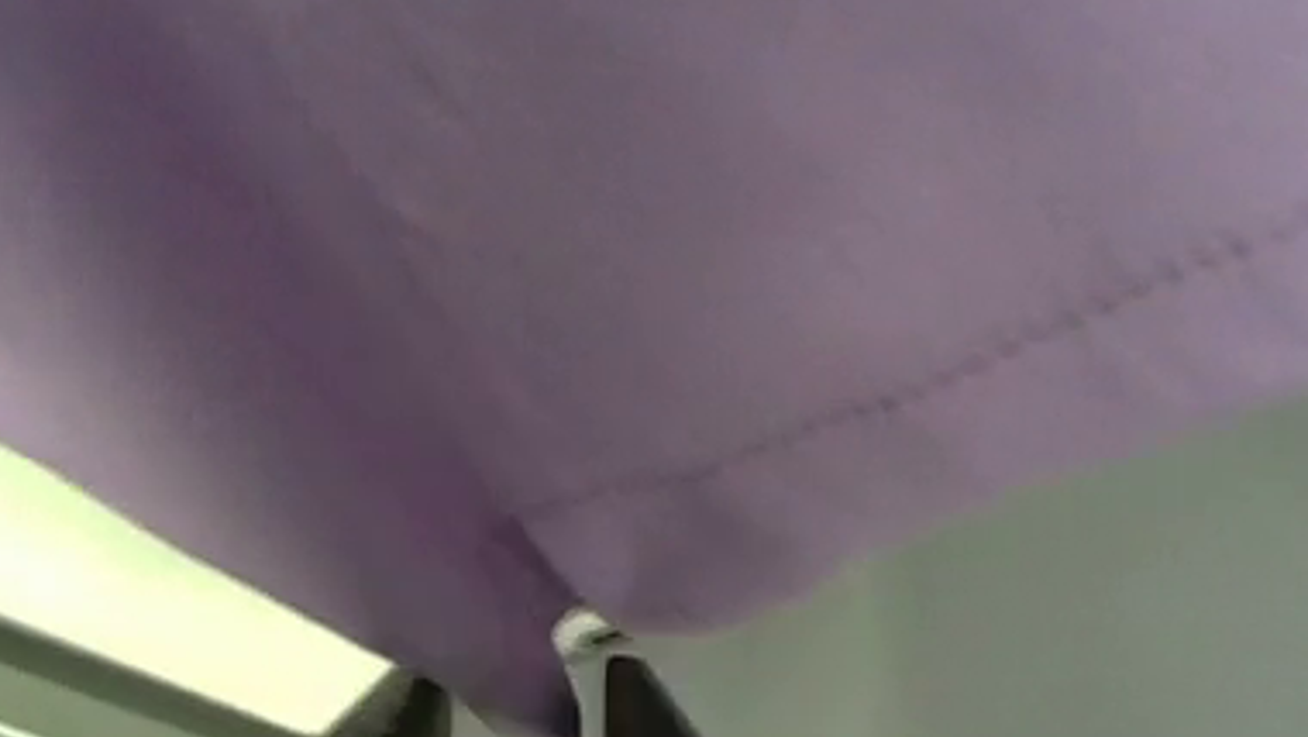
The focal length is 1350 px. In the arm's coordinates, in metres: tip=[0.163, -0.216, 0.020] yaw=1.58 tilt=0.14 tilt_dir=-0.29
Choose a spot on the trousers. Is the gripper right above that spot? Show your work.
Trousers: at (683, 101)
Going straight down, the gripper lands at: (525, 642)
Offset right in the picture ~ 0.013 m
Offset up in the picture ~ 0.065 m
Picture right, in the arm's axes = (cos(yaw), sin(yaw)) = (cos(1.58), sin(1.58)) = (-0.009, 1.000)
Picture up, in the arm's axes = (-sin(yaw), cos(yaw)) = (-1.000, -0.009)
Move = offset right * picture right + offset up * picture up = 0.013 * (-0.009, 1.000) + 0.065 * (-1.000, -0.009) = (-0.065, 0.012) m
Goal = tip + move = (0.163, -0.216) + (-0.065, 0.012) = (0.098, -0.204) m
Distance to move = sqrt((-0.065)**2 + 0.012**2) = 0.066 m
Lined up (within 0.02 m)? 0.066 >= 0.02, so no
